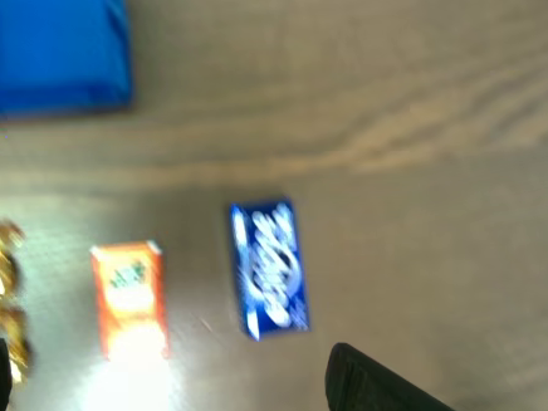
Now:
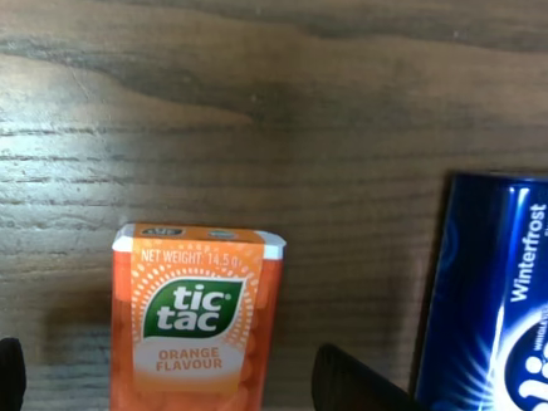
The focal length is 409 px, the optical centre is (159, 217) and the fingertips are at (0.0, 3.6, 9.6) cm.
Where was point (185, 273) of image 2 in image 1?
[122, 262]
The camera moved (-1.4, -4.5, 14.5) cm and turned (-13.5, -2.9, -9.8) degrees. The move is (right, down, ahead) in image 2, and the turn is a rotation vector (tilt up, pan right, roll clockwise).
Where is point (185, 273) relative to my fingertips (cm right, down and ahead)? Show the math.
Same point in image 1: (122, 262)
Lens distortion: small
Corrected for the turn = (122, 262) rotated by (13.5, 2.9, 9.8) degrees = (144, 160)
Parallax in y = 160 − 273 = -113 px
Pixels from centre = 160 − 217 = -57 px
Depth = (focal length × move down − pixels from centre × move ahead) / parallax = (409 × (-4.5) − (-57) × 14.5) / (-113) = (-1840.5 − (-826.5)) / (-113) = -1014 / (-113) = 9.0 cm
Right of the camera = (x − centre x) × depth / focal length = (185 − 159) × 9.0 / 409 = 0.6 cm
Down from the camera = (y − centre y) × depth / focal length = (273 − 217) × 9.0 / 409 = 1.2 cm
From the fingertips = (right, down, depth) − fingertips = (0.6, 1.2, 9.0) − (0.0, 3.6, 9.6) = (0.6, -2.4, -0.6) cm
Is that point where the fingertips would close? no
